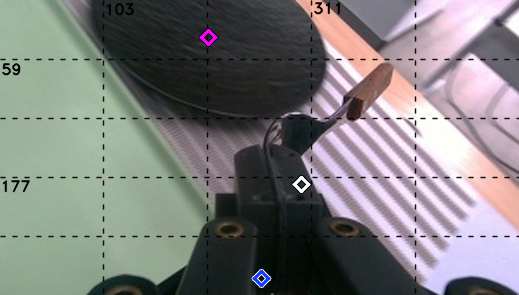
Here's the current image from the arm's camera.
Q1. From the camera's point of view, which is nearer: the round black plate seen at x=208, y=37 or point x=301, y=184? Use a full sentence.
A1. In the depth comparison of the round black plate seen at x=208, y=37 and point x=301, y=184, the closer one is point x=301, y=184.

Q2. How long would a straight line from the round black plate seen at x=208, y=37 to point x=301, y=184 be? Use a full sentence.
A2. The actual distance between the round black plate seen at x=208, y=37 and point x=301, y=184 is close to 24 centimetres.

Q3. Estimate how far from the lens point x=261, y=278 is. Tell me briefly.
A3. Looking through the camera, point x=261, y=278 is about 8 centimetres away.

